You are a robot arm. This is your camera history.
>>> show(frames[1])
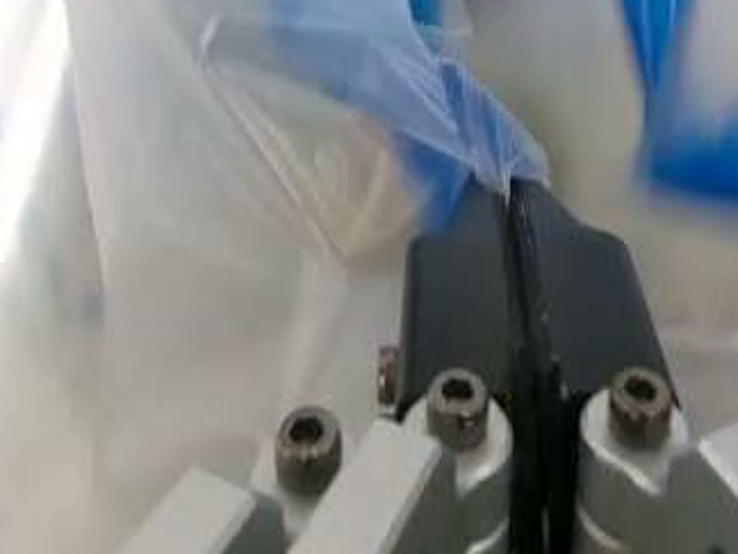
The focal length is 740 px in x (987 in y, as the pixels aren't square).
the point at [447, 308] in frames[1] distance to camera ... 10.5 cm
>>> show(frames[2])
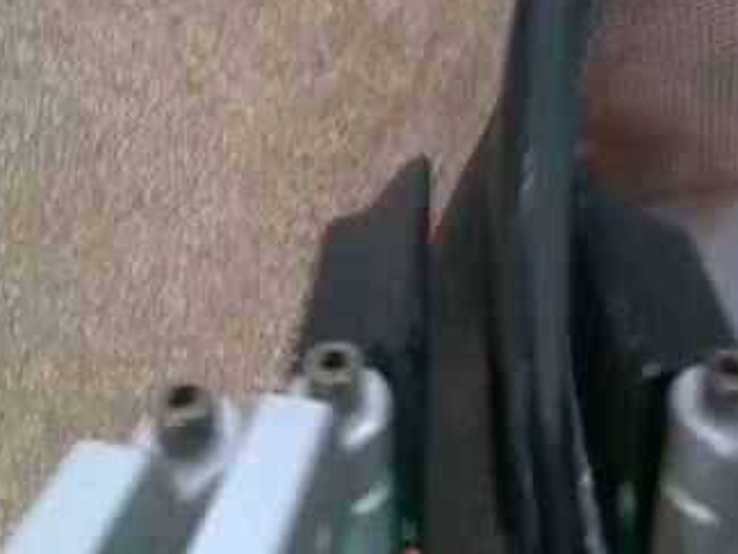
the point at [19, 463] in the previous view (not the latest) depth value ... 31.4 cm
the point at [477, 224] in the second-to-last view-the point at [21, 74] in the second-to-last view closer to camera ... The point at [477, 224] in the second-to-last view
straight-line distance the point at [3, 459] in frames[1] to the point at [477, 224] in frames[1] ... 25.8 cm
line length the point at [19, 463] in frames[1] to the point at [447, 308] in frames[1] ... 26.3 cm
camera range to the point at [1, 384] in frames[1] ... 29.5 cm
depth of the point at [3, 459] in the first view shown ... 31.0 cm
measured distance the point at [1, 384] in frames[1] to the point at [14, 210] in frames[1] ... 7.2 cm
